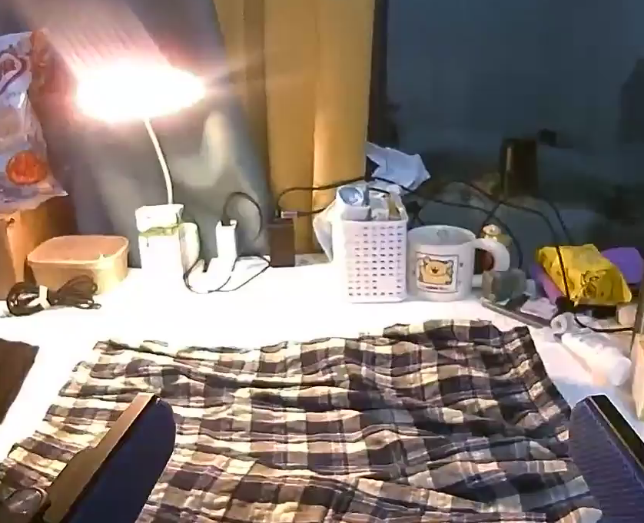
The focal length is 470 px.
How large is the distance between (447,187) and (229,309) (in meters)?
0.395

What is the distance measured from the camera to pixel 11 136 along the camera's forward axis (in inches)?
24.52

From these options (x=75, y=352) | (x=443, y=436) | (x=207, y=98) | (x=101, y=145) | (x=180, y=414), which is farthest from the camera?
(x=101, y=145)

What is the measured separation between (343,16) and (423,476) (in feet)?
1.697

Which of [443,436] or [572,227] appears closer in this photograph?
[443,436]

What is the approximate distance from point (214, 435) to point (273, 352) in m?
0.137

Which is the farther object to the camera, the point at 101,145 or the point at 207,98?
the point at 101,145

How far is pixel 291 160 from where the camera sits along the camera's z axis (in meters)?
0.668

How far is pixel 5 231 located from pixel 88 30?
0.320m

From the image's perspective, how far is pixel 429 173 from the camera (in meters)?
0.725

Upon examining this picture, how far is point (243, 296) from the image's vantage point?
65.3 cm

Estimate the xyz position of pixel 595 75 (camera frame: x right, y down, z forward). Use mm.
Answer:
(512, -359, 744)

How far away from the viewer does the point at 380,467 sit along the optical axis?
340mm

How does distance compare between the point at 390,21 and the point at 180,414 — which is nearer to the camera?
the point at 180,414

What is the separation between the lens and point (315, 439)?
0.382 meters

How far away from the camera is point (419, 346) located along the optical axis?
45.9 cm

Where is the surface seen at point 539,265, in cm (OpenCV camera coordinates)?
(31.3, 0.6, 63.4)

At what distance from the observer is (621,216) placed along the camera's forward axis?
74.9cm

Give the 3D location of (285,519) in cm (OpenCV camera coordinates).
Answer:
(-2.5, 15.7, 25.8)

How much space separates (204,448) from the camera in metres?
0.368

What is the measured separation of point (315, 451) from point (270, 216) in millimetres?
396

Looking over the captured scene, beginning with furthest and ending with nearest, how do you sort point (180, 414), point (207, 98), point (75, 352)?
point (207, 98) → point (75, 352) → point (180, 414)

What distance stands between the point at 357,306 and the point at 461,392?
245 millimetres
